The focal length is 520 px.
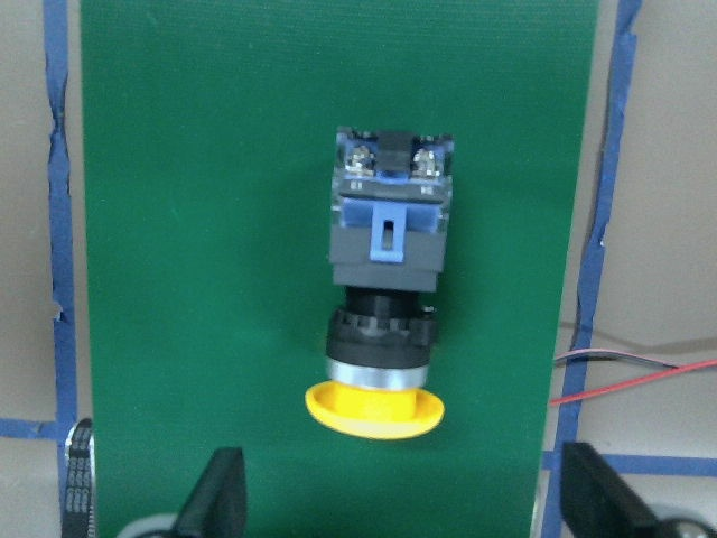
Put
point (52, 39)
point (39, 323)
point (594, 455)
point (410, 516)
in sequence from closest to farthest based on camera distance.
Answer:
point (594, 455) → point (410, 516) → point (52, 39) → point (39, 323)

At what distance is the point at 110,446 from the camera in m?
0.170

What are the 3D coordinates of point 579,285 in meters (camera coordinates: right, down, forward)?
(0.099, 0.007, 0.235)

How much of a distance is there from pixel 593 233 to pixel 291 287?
0.144 metres

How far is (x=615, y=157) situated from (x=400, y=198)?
0.137m

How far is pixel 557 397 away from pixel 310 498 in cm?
13.0

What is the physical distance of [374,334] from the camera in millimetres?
141

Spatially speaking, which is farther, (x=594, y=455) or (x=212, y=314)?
(x=212, y=314)

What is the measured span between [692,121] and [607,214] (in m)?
0.052

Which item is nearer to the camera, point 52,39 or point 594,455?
point 594,455

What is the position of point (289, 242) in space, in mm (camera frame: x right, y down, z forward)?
(-22, -8, 160)

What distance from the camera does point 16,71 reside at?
221 mm

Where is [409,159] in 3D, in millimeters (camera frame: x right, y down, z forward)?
(13, -28, 134)

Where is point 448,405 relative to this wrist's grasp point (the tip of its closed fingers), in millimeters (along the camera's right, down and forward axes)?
(17, -14, 8)

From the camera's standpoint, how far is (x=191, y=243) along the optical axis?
15.9cm

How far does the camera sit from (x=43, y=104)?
22.4 centimetres

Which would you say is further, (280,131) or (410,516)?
(410,516)

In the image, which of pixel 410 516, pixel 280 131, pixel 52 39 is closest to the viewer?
pixel 280 131

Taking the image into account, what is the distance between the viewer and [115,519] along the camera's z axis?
17.5cm

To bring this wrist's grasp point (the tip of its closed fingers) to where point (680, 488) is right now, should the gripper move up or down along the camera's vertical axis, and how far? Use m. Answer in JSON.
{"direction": "down", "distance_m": 0.049}

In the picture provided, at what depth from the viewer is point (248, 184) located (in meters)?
0.156

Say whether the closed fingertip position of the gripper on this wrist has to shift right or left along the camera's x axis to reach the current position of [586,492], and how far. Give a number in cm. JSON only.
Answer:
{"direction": "right", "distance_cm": 4.4}

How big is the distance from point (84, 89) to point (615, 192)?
207 millimetres

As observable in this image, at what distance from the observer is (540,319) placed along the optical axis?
16.2 cm

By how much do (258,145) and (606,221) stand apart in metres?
0.159

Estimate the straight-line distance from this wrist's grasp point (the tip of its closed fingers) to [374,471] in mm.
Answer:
18

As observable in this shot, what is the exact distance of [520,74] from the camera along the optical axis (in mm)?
150
